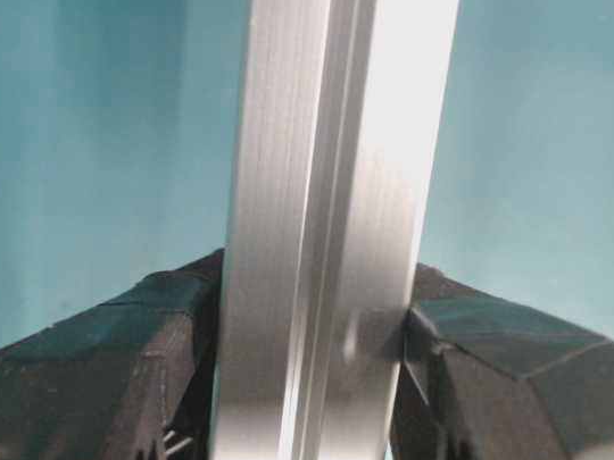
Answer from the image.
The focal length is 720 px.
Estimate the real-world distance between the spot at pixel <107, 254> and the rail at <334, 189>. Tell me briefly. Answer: That's roughly 9.9 in.
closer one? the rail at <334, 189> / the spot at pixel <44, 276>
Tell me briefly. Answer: The rail at <334, 189>, it seems.
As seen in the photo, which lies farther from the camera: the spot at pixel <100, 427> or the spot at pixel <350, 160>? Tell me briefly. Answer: The more distant is the spot at pixel <350, 160>.
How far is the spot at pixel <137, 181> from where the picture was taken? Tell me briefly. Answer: Close to 13.1 in.
